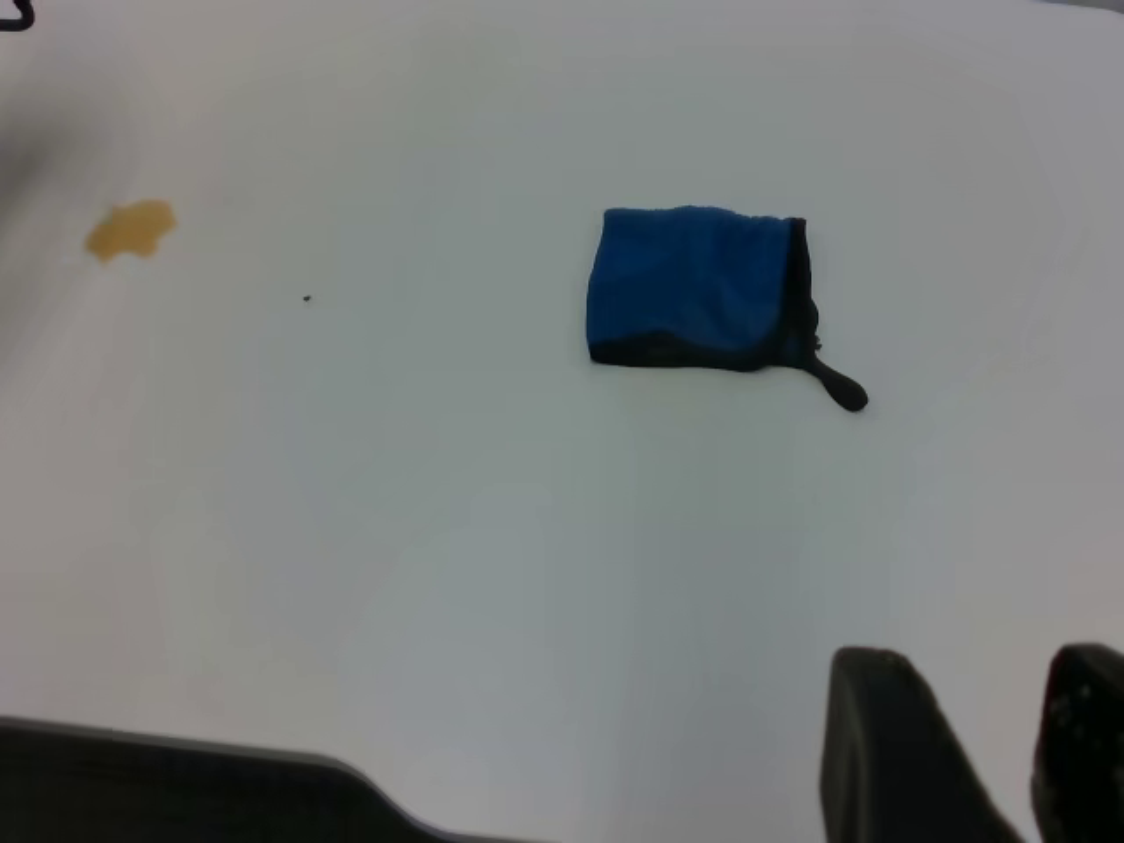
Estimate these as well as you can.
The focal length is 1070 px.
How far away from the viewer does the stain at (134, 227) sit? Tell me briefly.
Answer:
Relative to the camera, the stain at (134, 227) sits at a depth of 62.1 centimetres.
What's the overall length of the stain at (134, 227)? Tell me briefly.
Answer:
In the real world, the longest dimension of the stain at (134, 227) is about 4.8 centimetres.
